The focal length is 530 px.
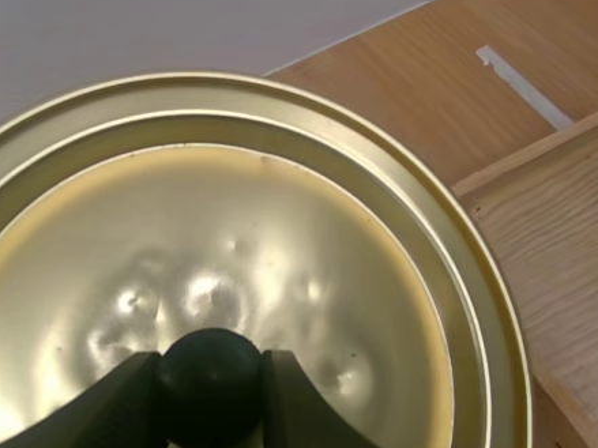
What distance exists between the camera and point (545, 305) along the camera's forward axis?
0.272 m

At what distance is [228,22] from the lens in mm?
320

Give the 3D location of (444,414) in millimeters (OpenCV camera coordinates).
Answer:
(40, 53, 147)

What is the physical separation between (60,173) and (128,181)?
20mm

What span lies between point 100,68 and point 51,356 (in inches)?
7.59

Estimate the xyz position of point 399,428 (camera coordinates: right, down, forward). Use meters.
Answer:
(0.027, 0.056, 0.144)

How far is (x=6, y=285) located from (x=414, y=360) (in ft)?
0.382

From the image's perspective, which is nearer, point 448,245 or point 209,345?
point 209,345

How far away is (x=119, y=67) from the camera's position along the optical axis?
0.947ft

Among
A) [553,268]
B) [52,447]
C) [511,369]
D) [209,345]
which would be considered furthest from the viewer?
[553,268]

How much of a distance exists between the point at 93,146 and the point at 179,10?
0.184 m

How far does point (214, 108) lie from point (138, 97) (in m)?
0.023

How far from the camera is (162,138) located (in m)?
0.159

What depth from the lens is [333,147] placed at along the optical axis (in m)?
0.160

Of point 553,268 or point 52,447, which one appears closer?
point 52,447

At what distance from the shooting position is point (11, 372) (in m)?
0.135

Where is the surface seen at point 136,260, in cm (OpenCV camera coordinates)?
(-4.6, 1.0, 14.9)

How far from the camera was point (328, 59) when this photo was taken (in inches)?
14.87

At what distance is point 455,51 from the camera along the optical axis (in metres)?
0.375

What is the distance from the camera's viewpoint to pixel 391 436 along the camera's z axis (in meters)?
0.142

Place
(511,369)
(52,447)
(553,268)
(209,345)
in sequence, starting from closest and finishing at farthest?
(52,447), (209,345), (511,369), (553,268)

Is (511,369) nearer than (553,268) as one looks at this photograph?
Yes

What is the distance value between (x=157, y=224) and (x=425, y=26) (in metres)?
0.305
